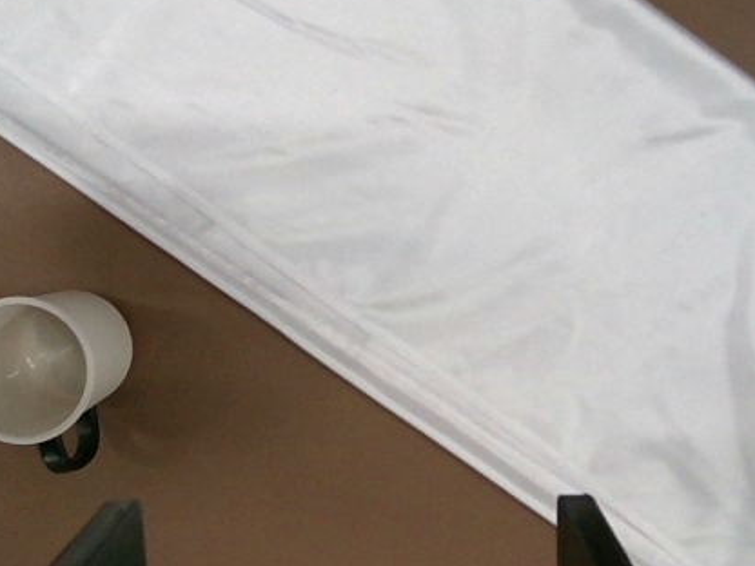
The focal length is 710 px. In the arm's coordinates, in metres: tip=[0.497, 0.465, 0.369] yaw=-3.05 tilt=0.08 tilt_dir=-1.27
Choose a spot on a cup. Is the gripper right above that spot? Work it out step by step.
Cup: pixel (35, 361)
Where the gripper would land: (389, 315)
Error right in the image ≈ -0.264 m
Error up in the image ≈ -0.032 m
Image right, in the arm's axes = (cos(yaw), sin(yaw)) = (cos(-3.05), sin(-3.05)) = (-0.996, -0.091)
Image up, in the arm's axes = (-sin(yaw), cos(yaw)) = (0.091, -0.996)
Move = error right × image right + error up × image up = -0.264 × (-0.996, -0.091) + (-0.032) × (0.091, -0.996) = (0.260, 0.056) m
Goal = tip + move = (0.497, 0.465) + (0.260, 0.056) = (0.757, 0.521) m
Distance to move = √(0.260² + 0.056²) = 0.266 m
Lined up (within 0.02 m)? 0.266 ≥ 0.02, so no
